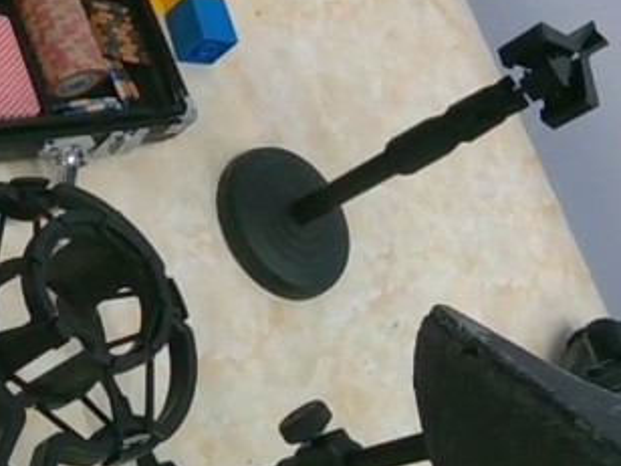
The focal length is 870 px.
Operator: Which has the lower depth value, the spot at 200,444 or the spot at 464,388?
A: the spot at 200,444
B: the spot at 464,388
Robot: B
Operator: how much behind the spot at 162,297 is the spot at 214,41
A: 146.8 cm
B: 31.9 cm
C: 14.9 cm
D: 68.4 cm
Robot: B
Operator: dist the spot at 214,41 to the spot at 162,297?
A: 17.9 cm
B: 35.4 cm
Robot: B
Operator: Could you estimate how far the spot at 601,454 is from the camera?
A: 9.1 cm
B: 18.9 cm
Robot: A
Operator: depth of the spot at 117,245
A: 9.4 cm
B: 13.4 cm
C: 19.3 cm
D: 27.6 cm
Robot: D
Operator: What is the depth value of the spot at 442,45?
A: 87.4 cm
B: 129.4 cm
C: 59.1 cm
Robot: A
